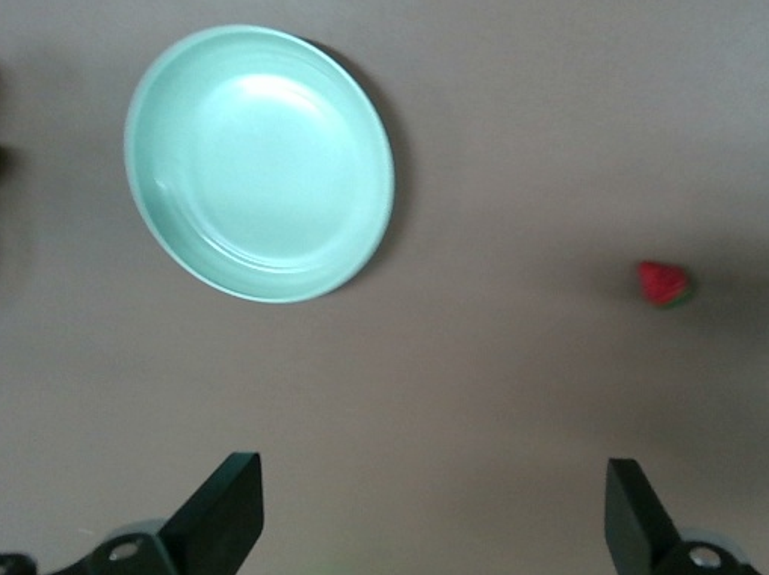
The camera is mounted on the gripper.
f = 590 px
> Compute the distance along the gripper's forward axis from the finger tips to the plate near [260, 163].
28.6 cm
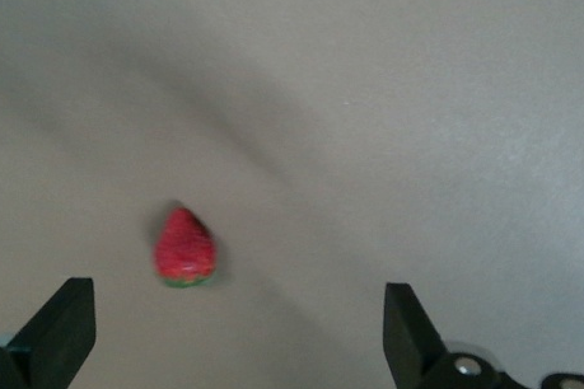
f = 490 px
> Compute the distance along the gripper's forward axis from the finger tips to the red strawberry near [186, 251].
7.1 cm
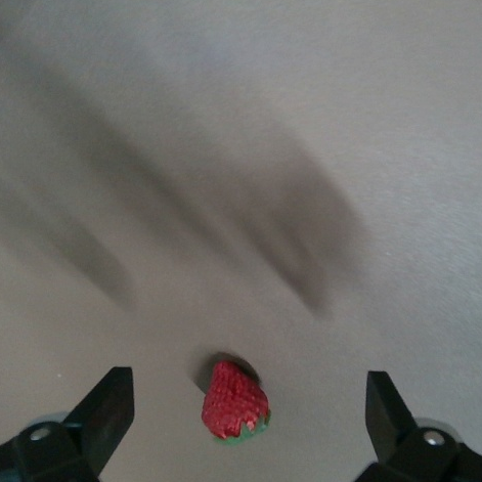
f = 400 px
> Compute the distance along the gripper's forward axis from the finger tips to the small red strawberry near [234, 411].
2.1 cm
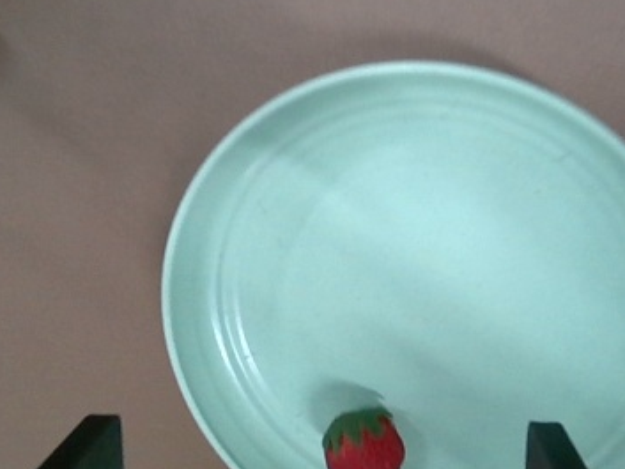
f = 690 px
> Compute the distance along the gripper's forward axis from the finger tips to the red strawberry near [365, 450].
10.1 cm
